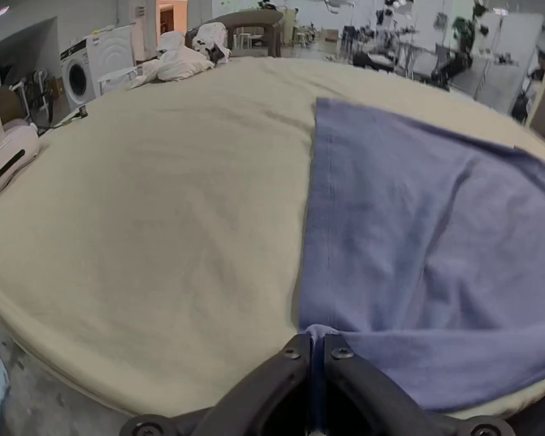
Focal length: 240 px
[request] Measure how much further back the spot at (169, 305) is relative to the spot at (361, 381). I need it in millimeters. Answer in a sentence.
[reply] Relative to the spot at (361, 381), the spot at (169, 305) is further back by 78 millimetres.
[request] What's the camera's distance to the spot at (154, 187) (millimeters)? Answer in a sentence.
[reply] The camera sees the spot at (154, 187) at a depth of 223 millimetres.
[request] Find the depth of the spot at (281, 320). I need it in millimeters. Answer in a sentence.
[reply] The spot at (281, 320) appears at a camera distance of 131 millimetres.
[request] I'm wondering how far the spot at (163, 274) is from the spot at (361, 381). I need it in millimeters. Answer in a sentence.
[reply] The distance from the spot at (361, 381) to the spot at (163, 274) is 141 millimetres.
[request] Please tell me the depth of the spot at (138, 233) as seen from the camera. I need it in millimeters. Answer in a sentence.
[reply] The photo places the spot at (138, 233) at a depth of 181 millimetres.
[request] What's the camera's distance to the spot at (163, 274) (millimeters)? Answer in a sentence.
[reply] The distance between the lens and the spot at (163, 274) is 155 millimetres.
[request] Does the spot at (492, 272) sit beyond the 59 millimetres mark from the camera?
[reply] Yes
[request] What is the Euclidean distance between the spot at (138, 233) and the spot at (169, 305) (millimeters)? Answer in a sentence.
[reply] The distance separating the spot at (138, 233) and the spot at (169, 305) is roughly 75 millimetres.
